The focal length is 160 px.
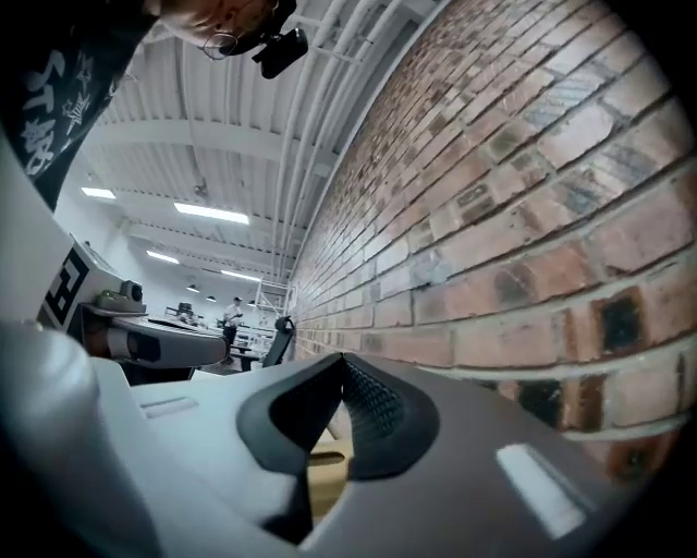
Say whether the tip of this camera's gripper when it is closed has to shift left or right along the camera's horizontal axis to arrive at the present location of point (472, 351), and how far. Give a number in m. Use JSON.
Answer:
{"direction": "right", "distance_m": 0.147}

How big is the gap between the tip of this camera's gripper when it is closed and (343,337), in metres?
0.395

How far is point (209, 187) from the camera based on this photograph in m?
1.986

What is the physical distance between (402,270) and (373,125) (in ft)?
2.630

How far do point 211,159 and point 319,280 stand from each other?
90.71 inches

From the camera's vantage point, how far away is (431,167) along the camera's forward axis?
262mm

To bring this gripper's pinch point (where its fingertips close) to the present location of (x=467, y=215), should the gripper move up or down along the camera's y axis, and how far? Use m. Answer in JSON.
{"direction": "up", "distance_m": 0.130}

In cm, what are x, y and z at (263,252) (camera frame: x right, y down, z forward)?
(-215.3, -52.6, 398.6)

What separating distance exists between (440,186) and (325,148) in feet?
5.919

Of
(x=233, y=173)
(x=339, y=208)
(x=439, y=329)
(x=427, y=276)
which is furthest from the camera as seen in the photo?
(x=233, y=173)

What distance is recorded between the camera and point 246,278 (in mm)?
4327

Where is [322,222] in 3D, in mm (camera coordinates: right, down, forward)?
(-185, -394, 1265)

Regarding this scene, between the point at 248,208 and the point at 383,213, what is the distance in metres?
2.899

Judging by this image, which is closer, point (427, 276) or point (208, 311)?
point (427, 276)

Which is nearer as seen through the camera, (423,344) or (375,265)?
(423,344)

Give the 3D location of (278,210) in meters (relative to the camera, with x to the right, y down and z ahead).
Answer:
(-0.896, -0.814, 2.010)

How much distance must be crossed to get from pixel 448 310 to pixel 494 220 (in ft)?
0.407

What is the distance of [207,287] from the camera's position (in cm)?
395.3

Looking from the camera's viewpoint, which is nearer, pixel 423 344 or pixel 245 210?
pixel 423 344

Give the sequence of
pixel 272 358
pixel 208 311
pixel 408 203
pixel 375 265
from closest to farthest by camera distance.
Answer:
1. pixel 408 203
2. pixel 375 265
3. pixel 272 358
4. pixel 208 311

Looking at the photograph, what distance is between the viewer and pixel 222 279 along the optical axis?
13.684 feet

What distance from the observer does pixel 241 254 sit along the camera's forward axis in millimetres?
3737

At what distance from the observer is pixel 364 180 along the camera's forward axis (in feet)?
1.940

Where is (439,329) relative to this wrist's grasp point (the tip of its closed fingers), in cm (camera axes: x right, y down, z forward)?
(13.1, 2.3, 8.9)

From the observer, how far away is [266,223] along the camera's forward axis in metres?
2.720

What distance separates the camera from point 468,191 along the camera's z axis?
0.186m

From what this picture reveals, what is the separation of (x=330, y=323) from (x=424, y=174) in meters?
0.552
